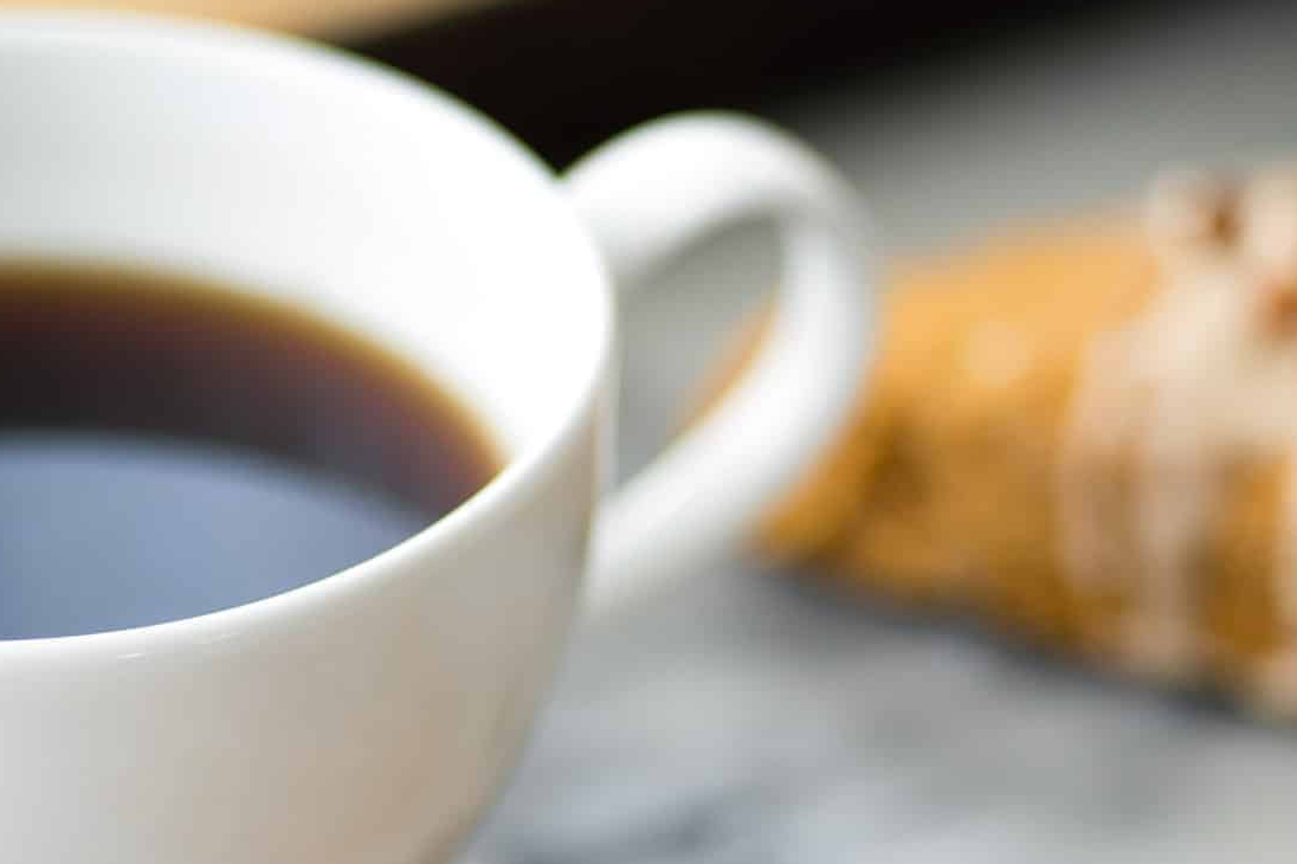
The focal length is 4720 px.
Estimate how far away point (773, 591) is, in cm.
51.7
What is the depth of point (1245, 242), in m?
0.50
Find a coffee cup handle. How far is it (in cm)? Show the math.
Pixel: (780, 372)
Edges: (699, 568), (753, 122)
Size in pixels = √((753 - 699)² + (568 - 122)²) = 449 px
Physical size ≈ 4.3 cm
Depth = focal length × physical size / size in pixels = 4720 × 4.3 / 449 = 45.2 cm
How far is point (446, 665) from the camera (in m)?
0.39
